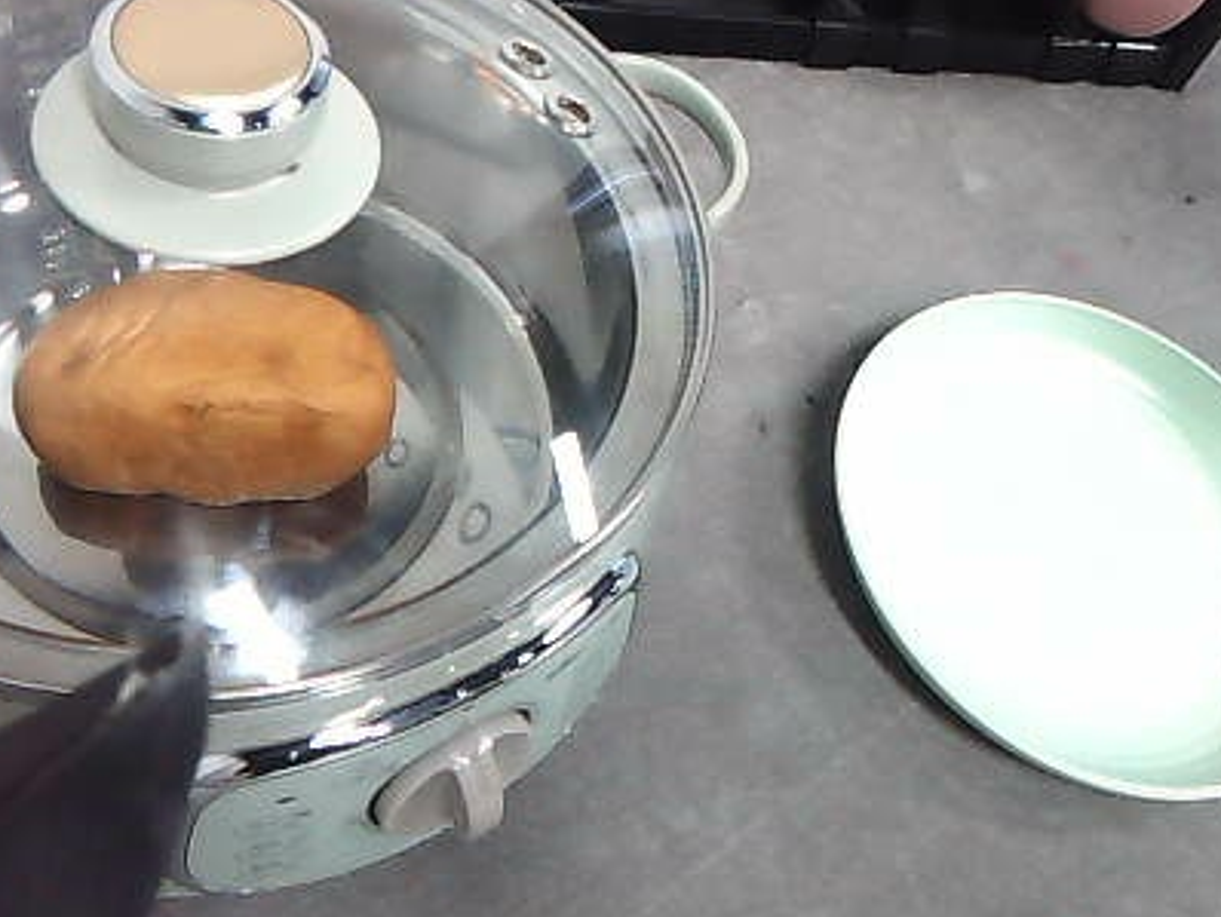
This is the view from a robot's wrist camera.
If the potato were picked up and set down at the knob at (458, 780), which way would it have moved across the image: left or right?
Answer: right
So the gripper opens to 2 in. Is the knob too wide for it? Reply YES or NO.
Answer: NO
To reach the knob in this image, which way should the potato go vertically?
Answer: down
